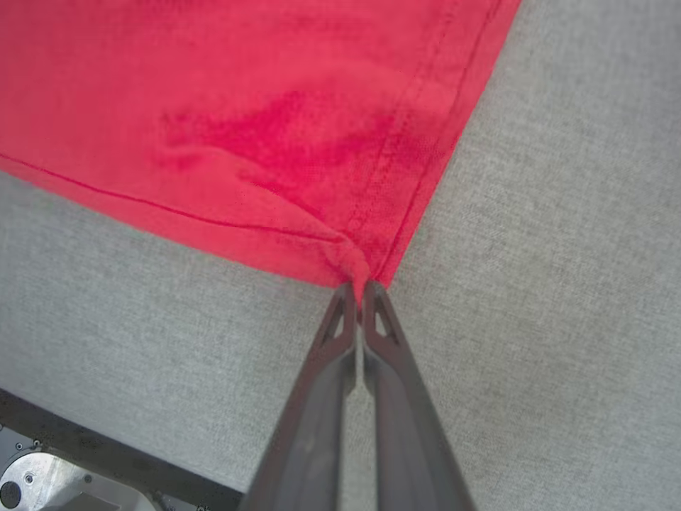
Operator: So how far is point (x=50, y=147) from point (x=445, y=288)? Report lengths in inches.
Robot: 6.4 inches
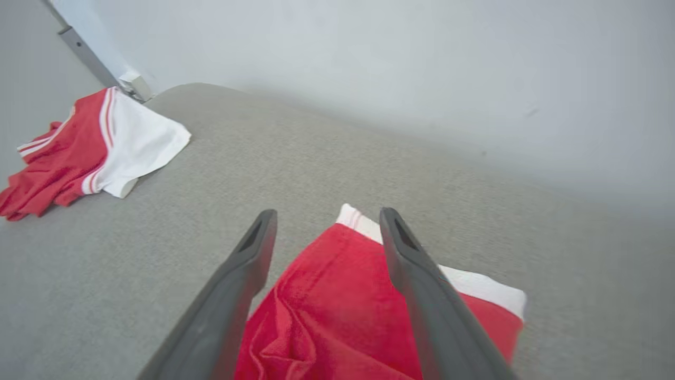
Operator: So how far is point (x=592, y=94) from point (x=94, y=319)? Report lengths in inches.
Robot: 22.5 inches
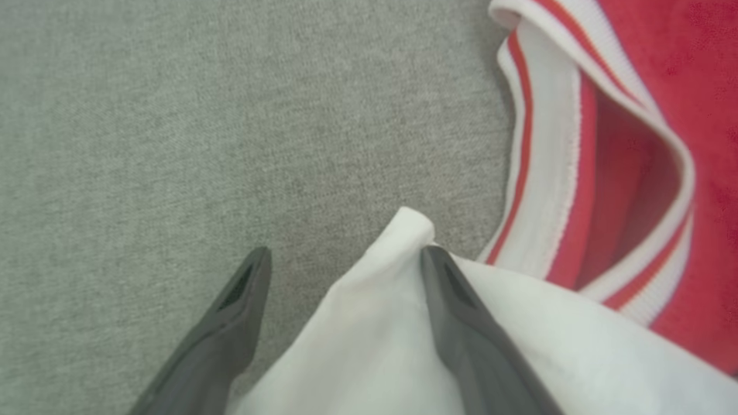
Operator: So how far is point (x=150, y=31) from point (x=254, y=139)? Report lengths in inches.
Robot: 2.6 inches
